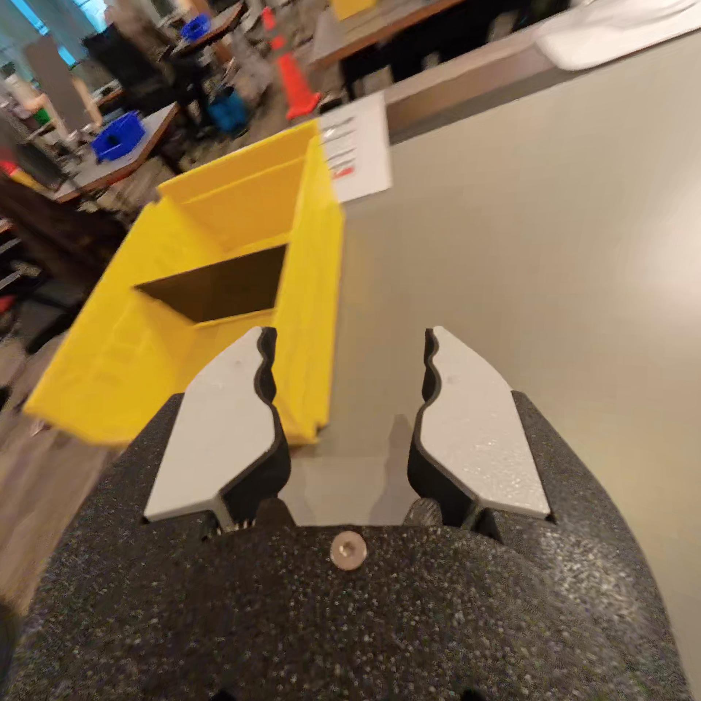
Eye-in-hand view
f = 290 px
Which is the more faraway one, the point at (476, 191) or the point at (11, 416)?
Answer:
The point at (11, 416).
Which is closer to where the photo was taken from, the point at (577, 294) or the point at (548, 102)?
Answer:
The point at (577, 294).
Tell me the distance from the viewpoint to the point at (628, 19).
Answer:
Approx. 14.1 inches.
Would you say the point at (265, 234) is behind the point at (238, 261), depth-wise, from the camera's view? True or false?
Answer:
True.
Determine the distance from the point at (548, 102) to the point at (265, 234).
Answer:
Approx. 14.8 inches.
What's the distance between the point at (11, 416) and the point at (476, 191)?
Answer:
Approx. 121.9 inches.
